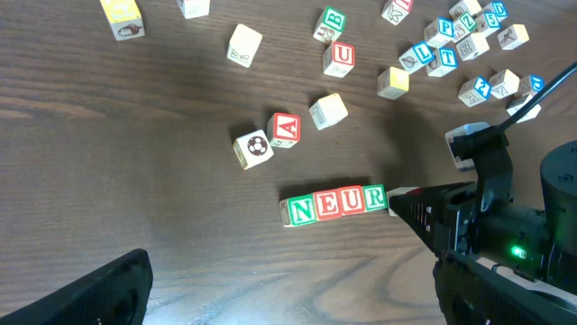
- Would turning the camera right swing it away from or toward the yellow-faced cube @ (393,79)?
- Toward
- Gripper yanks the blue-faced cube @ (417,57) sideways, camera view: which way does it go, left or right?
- Left
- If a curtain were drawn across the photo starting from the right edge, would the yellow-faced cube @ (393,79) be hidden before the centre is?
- Yes
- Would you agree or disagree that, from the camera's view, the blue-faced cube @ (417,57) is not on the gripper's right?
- Disagree
